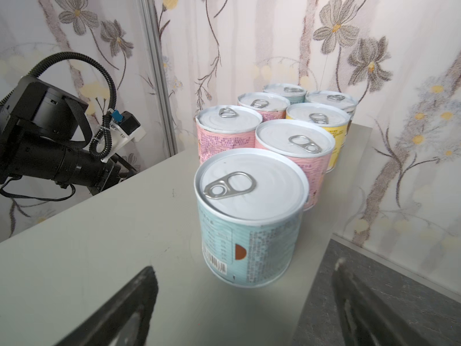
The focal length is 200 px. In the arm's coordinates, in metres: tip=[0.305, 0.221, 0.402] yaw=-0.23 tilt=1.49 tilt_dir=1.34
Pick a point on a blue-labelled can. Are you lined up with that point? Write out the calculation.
Blue-labelled can: at (249, 218)
Spot straight below the gripper: (240, 323)
Error right in the picture ≈ 0.003 m
Error up in the picture ≈ 0.022 m
Picture right, in the arm's axes = (cos(yaw), sin(yaw)) = (cos(-0.23), sin(-0.23)) = (0.974, -0.228)
Picture up, in the arm's axes = (-sin(yaw), cos(yaw)) = (0.228, 0.974)
Move = error right × picture right + error up × picture up = 0.003 × (0.974, -0.228) + 0.022 × (0.228, 0.974) = (0.008, 0.021) m
Goal = tip + move = (0.305, 0.221) + (0.008, 0.021) = (0.313, 0.242) m
Distance to move = √(0.008² + 0.021²) = 0.022 m
Lined up (within 0.02 m)? 0.022 ≥ 0.02, so no
